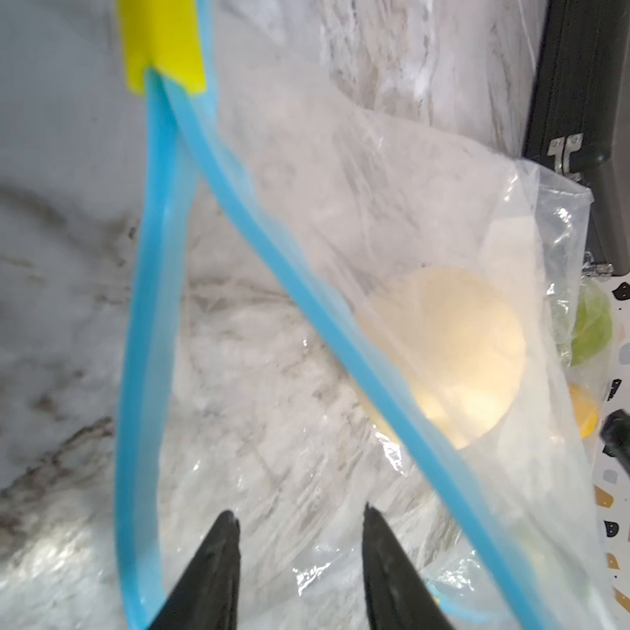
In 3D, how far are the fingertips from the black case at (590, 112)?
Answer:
around 37.5 centimetres
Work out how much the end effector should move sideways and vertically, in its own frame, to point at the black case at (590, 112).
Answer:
23.7 centimetres right, 10.4 centimetres up
